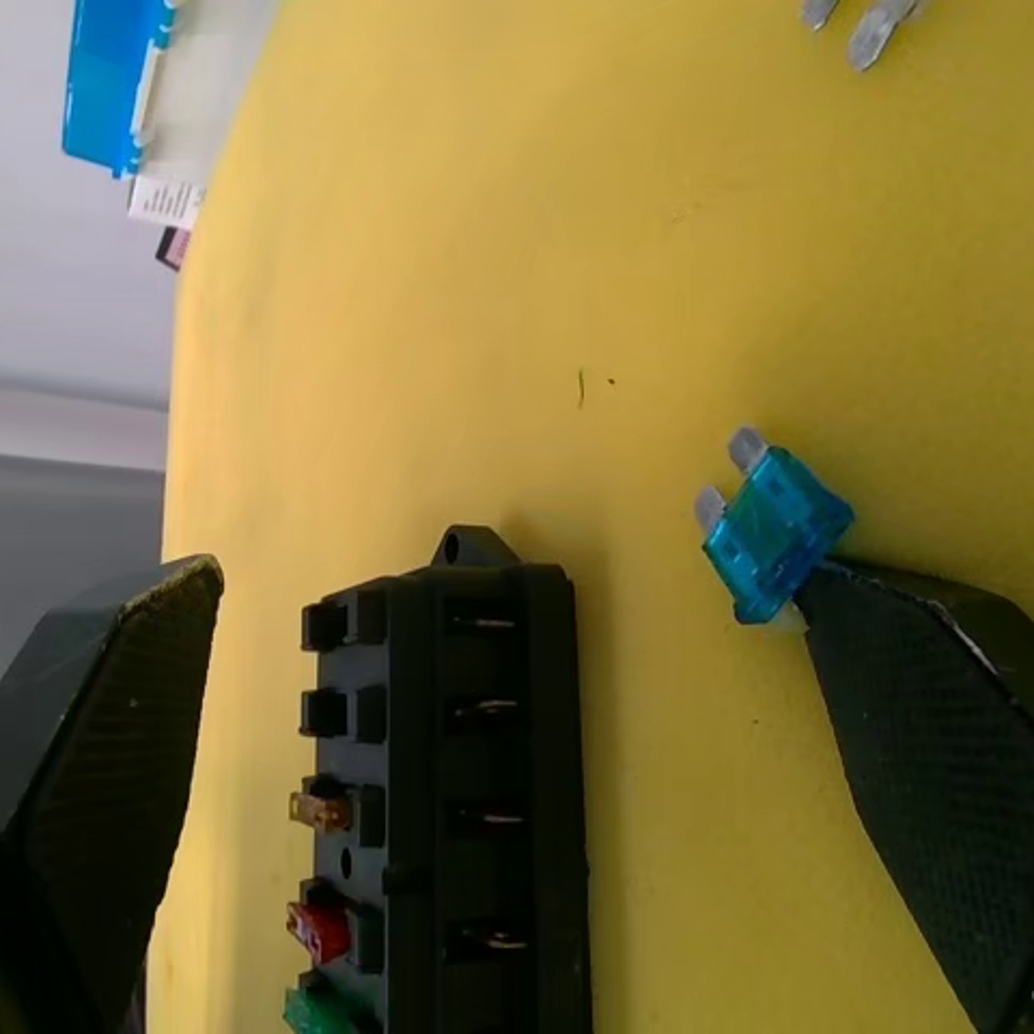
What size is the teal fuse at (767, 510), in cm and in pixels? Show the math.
True size ~ 1.6 cm
Opposite edges: (717, 572), (805, 465)
Apparent size = sqrt((805 - 717)**2 + (572 - 465)**2) = 139 px
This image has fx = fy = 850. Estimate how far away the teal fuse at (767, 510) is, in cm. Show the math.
Distance from the camera = focal length * true size / apparent size = 850 * 1.6 / 139 = 9.8 cm
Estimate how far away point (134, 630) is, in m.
0.074
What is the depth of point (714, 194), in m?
0.120
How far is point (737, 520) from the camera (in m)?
0.100
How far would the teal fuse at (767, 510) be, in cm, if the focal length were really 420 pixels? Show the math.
Distance from the camera = focal length * true size / apparent size = 420 * 1.6 / 139 = 4.8 cm
